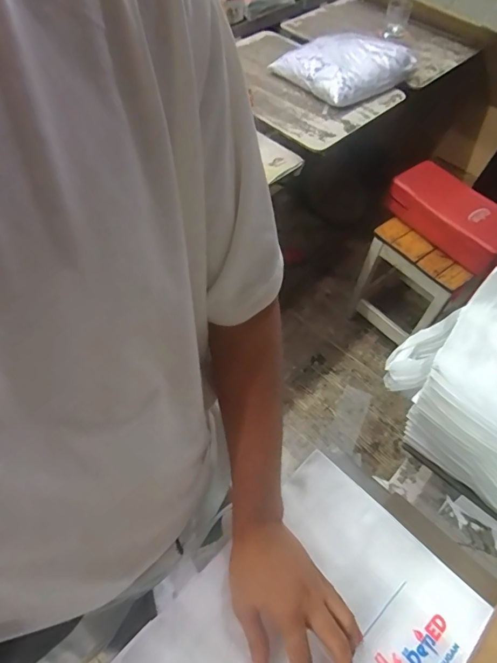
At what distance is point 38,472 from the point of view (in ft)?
0.791

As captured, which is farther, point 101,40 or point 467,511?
point 467,511

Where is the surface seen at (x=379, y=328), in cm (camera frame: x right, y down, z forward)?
(49.2, -1.1, 157.5)

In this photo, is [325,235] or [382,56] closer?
[382,56]

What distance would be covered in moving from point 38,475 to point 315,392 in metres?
1.334

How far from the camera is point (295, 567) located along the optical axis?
0.402 m

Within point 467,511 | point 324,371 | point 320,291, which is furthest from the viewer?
point 320,291

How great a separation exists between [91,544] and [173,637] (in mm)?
169

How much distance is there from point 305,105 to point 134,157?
1089 millimetres

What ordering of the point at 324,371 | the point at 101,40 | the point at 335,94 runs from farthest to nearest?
1. the point at 324,371
2. the point at 335,94
3. the point at 101,40

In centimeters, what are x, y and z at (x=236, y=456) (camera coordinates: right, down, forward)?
(-1.2, 12.2, 41.0)

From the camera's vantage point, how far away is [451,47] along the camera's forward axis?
4.417 ft

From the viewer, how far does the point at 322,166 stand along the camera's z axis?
6.611 ft

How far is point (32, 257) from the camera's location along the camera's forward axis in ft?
0.637

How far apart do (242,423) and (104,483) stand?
0.154 m

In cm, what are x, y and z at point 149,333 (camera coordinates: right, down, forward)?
(-6.3, 0.2, 26.6)

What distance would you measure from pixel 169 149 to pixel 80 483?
0.210 metres

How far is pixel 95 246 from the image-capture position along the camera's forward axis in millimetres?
212

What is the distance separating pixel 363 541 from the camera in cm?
45.4

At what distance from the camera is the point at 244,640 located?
408mm

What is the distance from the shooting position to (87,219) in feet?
0.668

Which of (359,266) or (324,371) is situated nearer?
(324,371)

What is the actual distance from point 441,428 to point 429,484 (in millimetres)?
113
